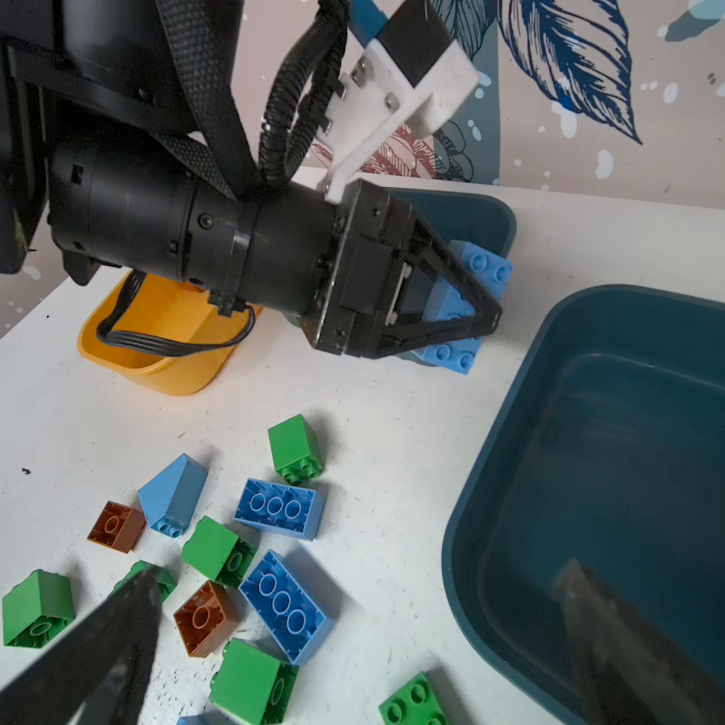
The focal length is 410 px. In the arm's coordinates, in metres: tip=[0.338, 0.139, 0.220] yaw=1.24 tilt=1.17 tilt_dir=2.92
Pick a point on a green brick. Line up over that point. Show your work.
Green brick: pixel (295, 449)
Spot straight below the gripper: (451, 664)
Error right in the picture ~ -0.102 m
Error up in the picture ~ 0.135 m
Picture right, in the arm's axes = (cos(yaw), sin(yaw)) = (cos(1.24), sin(1.24)) = (0.325, 0.946)
Picture up, in the arm's axes = (-sin(yaw), cos(yaw)) = (-0.946, 0.325)
Move = error right * picture right + error up * picture up = -0.102 * (0.325, 0.946) + 0.135 * (-0.946, 0.325) = (-0.161, -0.053) m
New position = tip + move = (0.338, 0.139) + (-0.161, -0.053) = (0.177, 0.086) m
Length of the move = sqrt((-0.161)**2 + (-0.053)**2) = 0.169 m
Lined up before moving (within 0.02 m)? 0.169 >= 0.02, so no
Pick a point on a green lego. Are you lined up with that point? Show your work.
Green lego: pixel (37, 605)
Spot straight below the gripper: (451, 664)
Error right in the picture ~ -0.311 m
Error up in the picture ~ 0.042 m
Picture right, in the arm's axes = (cos(yaw), sin(yaw)) = (cos(1.24), sin(1.24)) = (0.325, 0.946)
Picture up, in the arm's axes = (-sin(yaw), cos(yaw)) = (-0.946, 0.325)
Move = error right * picture right + error up * picture up = -0.311 * (0.325, 0.946) + 0.042 * (-0.946, 0.325) = (-0.141, -0.281) m
New position = tip + move = (0.338, 0.139) + (-0.141, -0.281) = (0.197, -0.142) m
Length of the move = sqrt((-0.141)**2 + (-0.281)**2) = 0.314 m
Lined up (within 0.02 m)? 0.314 >= 0.02, so no
